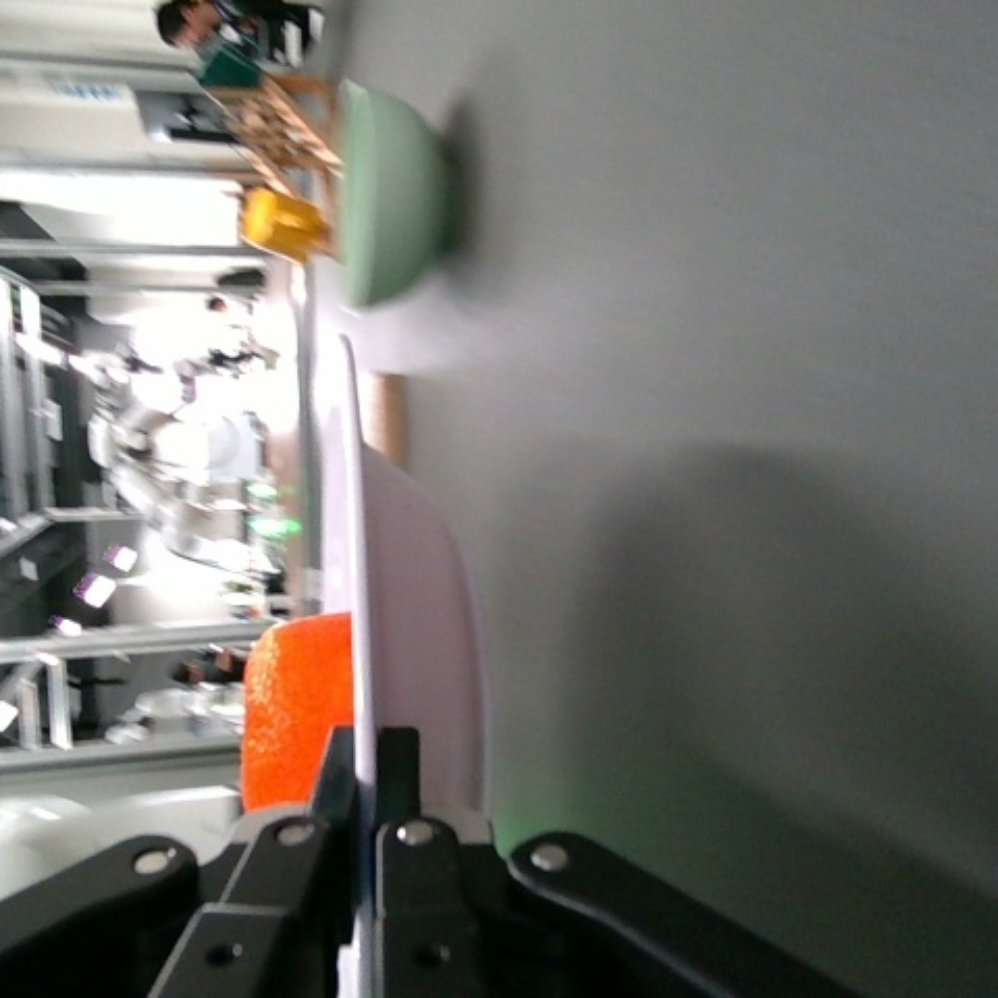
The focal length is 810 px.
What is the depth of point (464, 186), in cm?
44.5
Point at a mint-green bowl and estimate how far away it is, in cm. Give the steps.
Location: (394, 156)
Opposite edges: (391, 296), (394, 99)
Apparent size = √((394 − 391)² + (296 − 99)²) = 197 px
True size ≈ 11.0 cm
Distance = focal length × true size / apparent size = 810 × 11.0 / 197 = 45.2 cm
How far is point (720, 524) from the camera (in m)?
0.22
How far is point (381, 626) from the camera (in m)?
0.17
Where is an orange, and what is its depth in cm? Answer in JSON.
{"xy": [296, 674], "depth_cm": 19.9}
